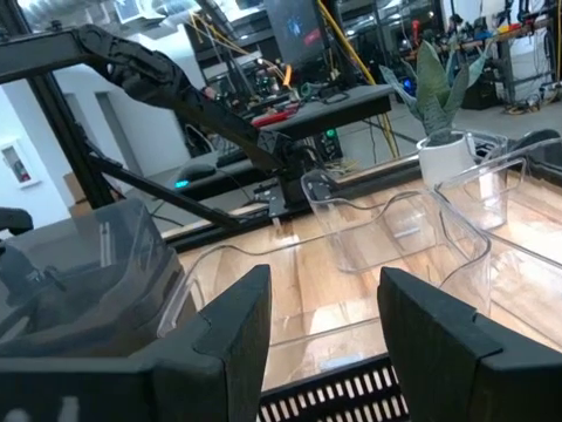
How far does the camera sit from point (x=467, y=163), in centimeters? 61.5 centimeters
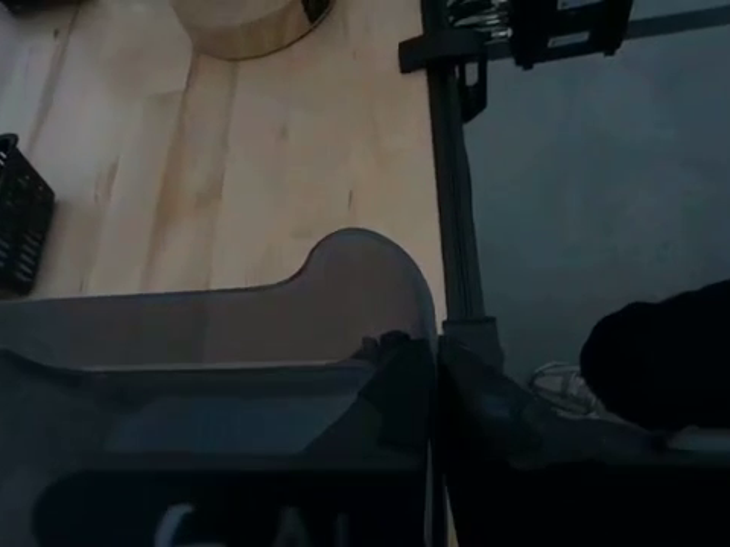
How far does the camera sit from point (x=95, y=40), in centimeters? 47.0 centimeters
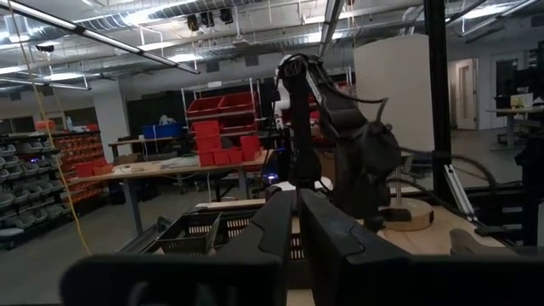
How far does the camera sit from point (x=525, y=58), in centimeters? 442.5 centimeters
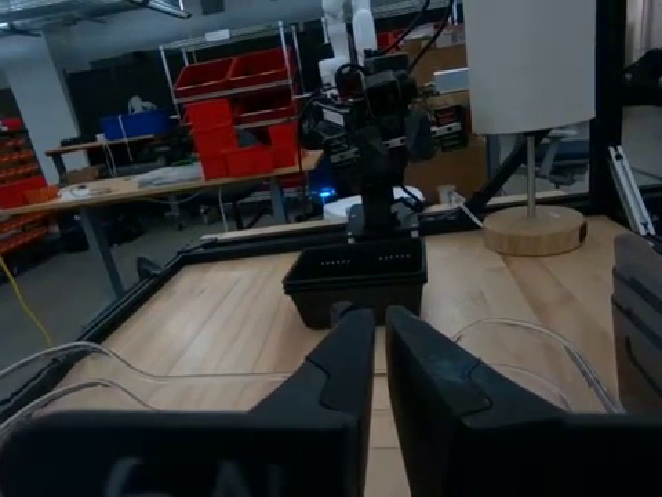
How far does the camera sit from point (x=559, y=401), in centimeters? 33.3 centimeters
